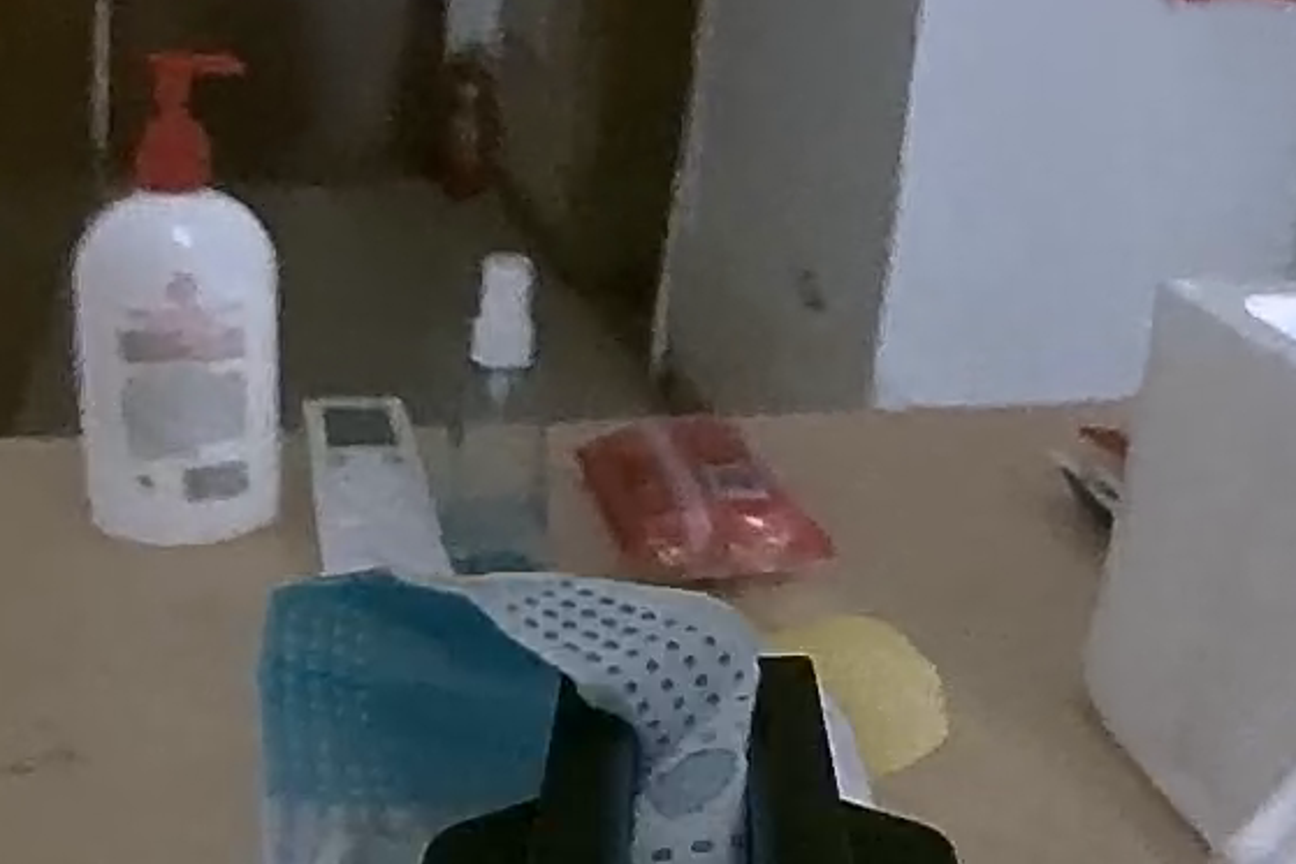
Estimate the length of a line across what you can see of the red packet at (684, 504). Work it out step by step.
Actual size ~ 8.2 cm
Opposite edges: (597, 514), (791, 493)
Apparent size = sqrt((791 - 597)**2 + (514 - 493)**2) = 195 px
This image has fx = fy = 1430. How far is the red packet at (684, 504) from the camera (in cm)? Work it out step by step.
Distance from the camera = focal length * actual size / apparent size = 1430 * 8.2 / 195 = 60.1 cm
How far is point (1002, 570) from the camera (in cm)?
60.9
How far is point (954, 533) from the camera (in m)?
0.644
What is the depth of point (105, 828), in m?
0.387
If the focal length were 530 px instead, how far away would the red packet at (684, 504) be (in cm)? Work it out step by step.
Distance from the camera = focal length * actual size / apparent size = 530 * 8.2 / 195 = 22.3 cm
